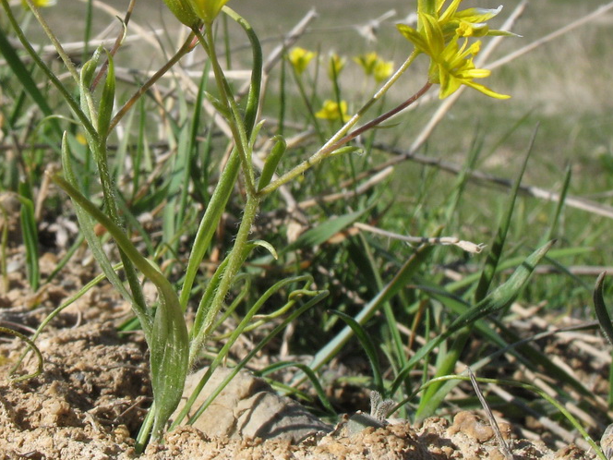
The green sprout at (245,127) sits 17 cm from the camera.
Measured from the camera, the narrow grass blade at (161,320) is 16 cm away.
